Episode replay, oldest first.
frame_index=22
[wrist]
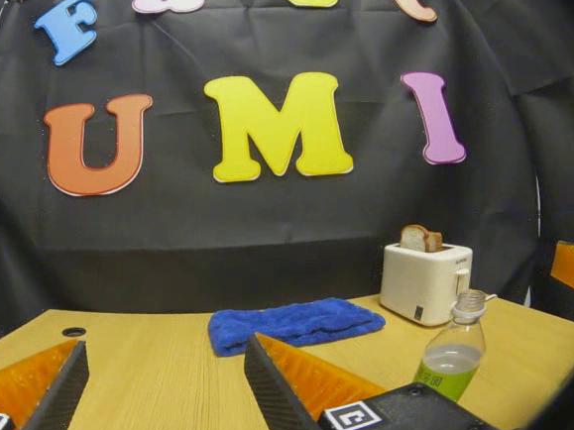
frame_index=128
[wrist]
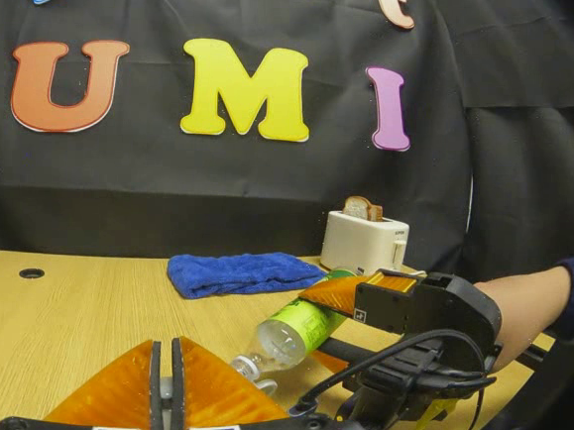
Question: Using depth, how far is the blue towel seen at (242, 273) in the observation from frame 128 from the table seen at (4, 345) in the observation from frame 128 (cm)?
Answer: About 41.8 centimetres apart.

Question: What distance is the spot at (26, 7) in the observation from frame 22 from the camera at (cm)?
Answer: Around 61.4 centimetres.

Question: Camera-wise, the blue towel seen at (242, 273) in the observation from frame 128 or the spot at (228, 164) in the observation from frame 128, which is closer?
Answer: The closer one is the blue towel seen at (242, 273) in the observation from frame 128.

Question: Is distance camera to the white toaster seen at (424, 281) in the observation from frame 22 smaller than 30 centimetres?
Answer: no

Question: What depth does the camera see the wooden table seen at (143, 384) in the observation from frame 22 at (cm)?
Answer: I'd say 34.9 centimetres.

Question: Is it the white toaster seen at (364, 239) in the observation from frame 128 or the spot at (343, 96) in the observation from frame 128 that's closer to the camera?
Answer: The white toaster seen at (364, 239) in the observation from frame 128, I think.

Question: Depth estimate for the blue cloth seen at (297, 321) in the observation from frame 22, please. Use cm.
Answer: It's about 54.9 centimetres away.

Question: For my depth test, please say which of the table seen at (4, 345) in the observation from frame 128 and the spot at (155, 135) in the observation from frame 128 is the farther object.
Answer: The spot at (155, 135) in the observation from frame 128.

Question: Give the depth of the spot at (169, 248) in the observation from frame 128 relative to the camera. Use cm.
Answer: Around 69.6 centimetres.

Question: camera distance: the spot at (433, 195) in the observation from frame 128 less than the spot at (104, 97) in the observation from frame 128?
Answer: no

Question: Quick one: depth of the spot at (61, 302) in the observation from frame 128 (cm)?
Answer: The depth is 38.3 centimetres.

